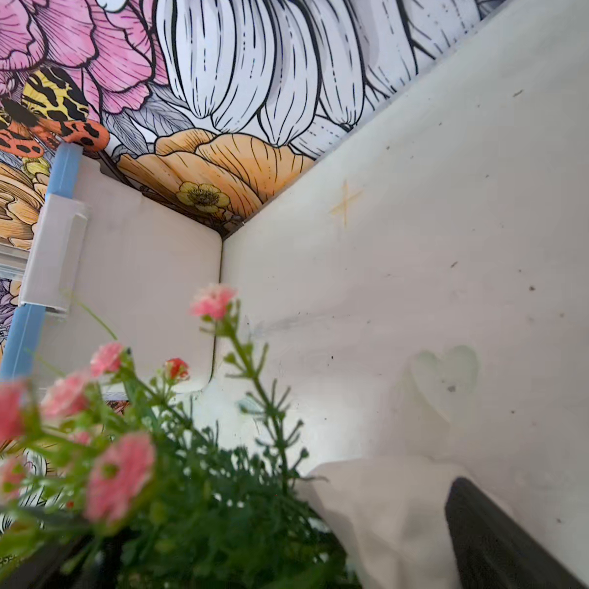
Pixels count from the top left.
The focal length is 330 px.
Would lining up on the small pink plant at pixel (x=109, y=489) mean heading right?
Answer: Nope.
